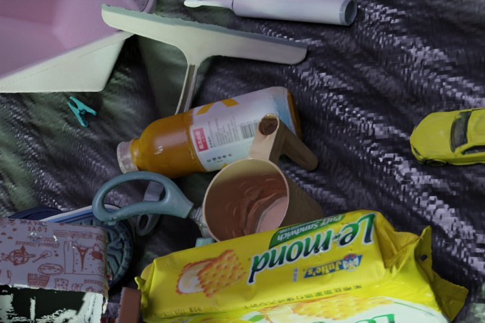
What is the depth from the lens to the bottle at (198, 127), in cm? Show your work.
Edge pixels: (118, 163), (297, 112)
Real size parallel to the image plane ≈ 19.2 cm
Size in pixels = √((297 - 118)² + (163 - 112)²) = 186 px
Focal length ≈ 630 px
Depth = focal length × real size / size in pixels = 630 × 19.2 / 186 = 65.0 cm
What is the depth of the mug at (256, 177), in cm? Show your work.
Edge pixels: (267, 114), (267, 231)
Real size parallel to the image plane ≈ 10.9 cm
Size in pixels = 231 - 114 = 117 px
Depth = focal length × real size / size in pixels = 630 × 10.9 / 117 = 58.7 cm
